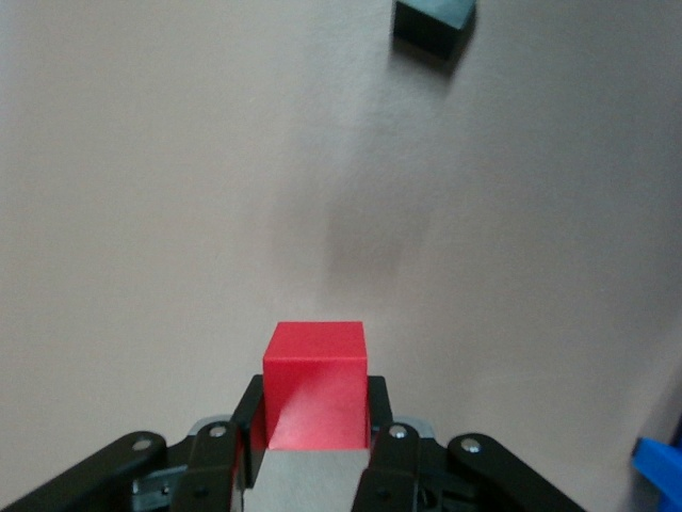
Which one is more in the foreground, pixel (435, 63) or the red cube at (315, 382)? The red cube at (315, 382) sits closer.
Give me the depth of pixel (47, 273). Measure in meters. 0.254 m, roughly.
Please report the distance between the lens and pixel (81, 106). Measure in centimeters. Maybe 24.5 cm.
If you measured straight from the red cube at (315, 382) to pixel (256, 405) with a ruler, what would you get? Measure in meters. roughly 0.021 m
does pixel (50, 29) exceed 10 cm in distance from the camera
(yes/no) yes
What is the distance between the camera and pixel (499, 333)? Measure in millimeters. Close to 233 mm.
